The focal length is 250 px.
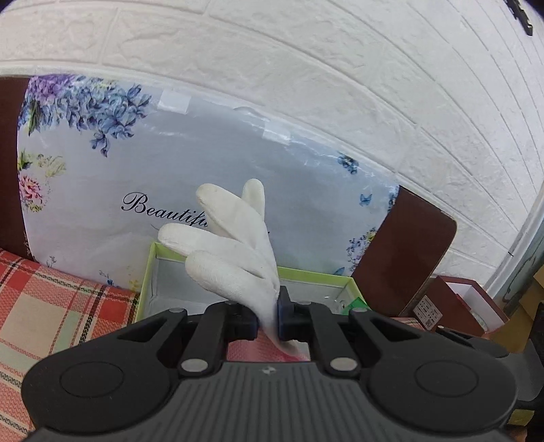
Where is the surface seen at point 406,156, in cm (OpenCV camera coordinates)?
(19.5, -10.4, 30.8)

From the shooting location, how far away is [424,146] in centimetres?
30.4

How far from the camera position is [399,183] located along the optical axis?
31.6cm

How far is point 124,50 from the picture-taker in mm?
177

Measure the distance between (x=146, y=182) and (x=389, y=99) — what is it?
0.991 feet

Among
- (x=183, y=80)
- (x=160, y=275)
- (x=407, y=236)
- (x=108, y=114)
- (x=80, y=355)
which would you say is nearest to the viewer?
(x=80, y=355)

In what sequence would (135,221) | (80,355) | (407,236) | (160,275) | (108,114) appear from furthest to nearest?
(407,236), (160,275), (135,221), (108,114), (80,355)

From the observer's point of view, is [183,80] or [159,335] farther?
[183,80]

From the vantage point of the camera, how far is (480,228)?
0.444m

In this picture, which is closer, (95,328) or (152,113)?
(152,113)

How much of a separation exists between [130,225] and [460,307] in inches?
23.07

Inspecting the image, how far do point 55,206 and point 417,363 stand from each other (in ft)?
1.125

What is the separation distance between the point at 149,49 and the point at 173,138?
10.4cm

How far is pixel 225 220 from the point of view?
0.503 feet

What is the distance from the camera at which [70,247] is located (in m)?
0.254

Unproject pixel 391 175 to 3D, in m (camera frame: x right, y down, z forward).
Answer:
(0.172, -0.077, 0.318)

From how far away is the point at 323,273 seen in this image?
0.353 m

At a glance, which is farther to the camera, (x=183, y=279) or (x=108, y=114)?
(x=183, y=279)

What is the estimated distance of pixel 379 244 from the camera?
0.353 meters

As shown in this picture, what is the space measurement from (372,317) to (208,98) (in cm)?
23.4

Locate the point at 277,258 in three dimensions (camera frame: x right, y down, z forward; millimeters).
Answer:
(11, 37, 322)

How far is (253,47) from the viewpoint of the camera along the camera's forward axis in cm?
20.8

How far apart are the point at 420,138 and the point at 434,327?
39.6 cm
